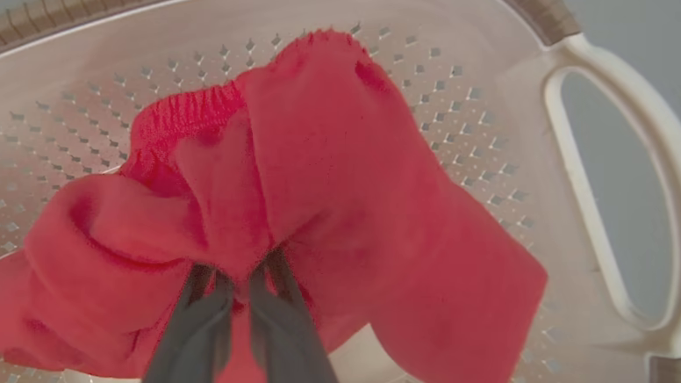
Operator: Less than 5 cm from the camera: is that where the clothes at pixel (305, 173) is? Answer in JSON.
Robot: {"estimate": false}
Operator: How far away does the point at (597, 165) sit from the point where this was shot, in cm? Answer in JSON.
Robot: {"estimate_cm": 35.1}
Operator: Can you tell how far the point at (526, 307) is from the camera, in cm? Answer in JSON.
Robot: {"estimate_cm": 13.8}
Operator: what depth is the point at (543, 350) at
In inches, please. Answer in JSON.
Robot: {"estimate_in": 8.4}
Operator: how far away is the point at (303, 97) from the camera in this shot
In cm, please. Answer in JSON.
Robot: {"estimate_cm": 10.6}
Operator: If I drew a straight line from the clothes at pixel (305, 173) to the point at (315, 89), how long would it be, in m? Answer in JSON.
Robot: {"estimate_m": 0.021}
